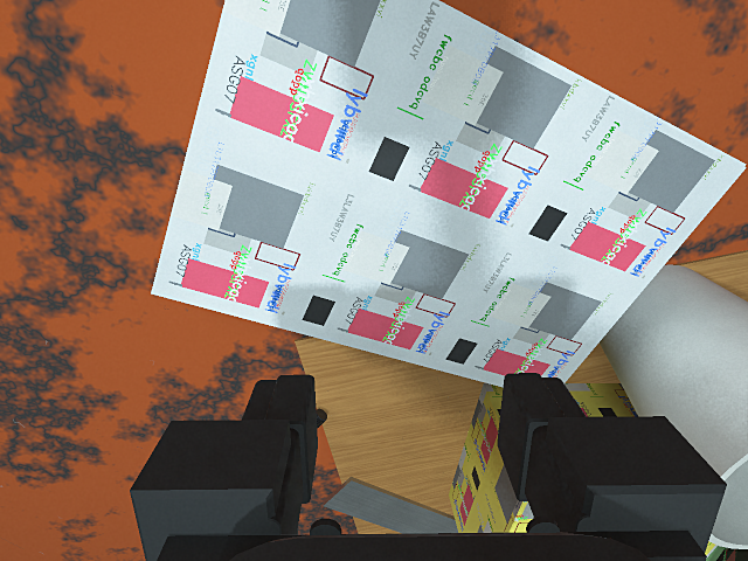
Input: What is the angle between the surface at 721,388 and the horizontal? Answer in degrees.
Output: 83°
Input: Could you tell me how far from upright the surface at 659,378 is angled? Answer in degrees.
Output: 7°
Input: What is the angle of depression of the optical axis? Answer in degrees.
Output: 56°
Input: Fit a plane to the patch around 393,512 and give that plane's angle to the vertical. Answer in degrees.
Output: 90°
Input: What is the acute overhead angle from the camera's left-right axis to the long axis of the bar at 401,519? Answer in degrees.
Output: 38°
